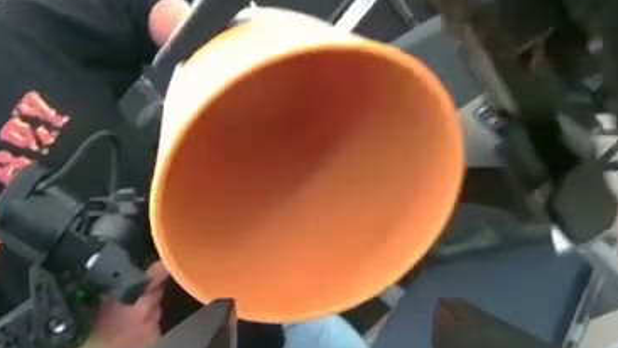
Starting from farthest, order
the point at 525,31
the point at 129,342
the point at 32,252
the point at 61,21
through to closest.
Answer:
the point at 61,21, the point at 129,342, the point at 32,252, the point at 525,31

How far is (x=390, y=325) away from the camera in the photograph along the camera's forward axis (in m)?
1.497

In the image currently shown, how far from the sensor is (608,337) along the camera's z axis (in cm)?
169.7

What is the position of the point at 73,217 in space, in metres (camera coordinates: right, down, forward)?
(-0.169, 0.031, 0.382)

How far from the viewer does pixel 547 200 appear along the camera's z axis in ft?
0.610

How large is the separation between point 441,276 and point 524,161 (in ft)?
4.782

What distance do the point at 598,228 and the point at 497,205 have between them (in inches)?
1.37

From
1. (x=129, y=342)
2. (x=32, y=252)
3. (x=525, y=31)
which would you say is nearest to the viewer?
(x=525, y=31)

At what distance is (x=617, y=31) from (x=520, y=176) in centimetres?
7.4

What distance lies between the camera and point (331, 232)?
175 millimetres

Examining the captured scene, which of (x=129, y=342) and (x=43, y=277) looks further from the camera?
(x=129, y=342)

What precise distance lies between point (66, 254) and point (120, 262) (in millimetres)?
38

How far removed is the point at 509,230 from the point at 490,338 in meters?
1.562

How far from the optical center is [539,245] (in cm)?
141.1

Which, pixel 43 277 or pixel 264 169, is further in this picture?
pixel 43 277

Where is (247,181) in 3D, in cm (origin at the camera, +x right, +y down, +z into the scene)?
(-1.9, 0.3, 17.2)

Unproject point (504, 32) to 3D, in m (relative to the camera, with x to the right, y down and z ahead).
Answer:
(0.053, -0.038, 0.156)

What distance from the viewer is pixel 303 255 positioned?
0.566 feet

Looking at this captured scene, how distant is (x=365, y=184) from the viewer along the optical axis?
17.1cm

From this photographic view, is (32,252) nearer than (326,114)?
No

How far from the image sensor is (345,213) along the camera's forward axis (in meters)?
0.175

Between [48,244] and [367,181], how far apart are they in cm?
28.9

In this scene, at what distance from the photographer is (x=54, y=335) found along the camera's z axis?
0.392 m
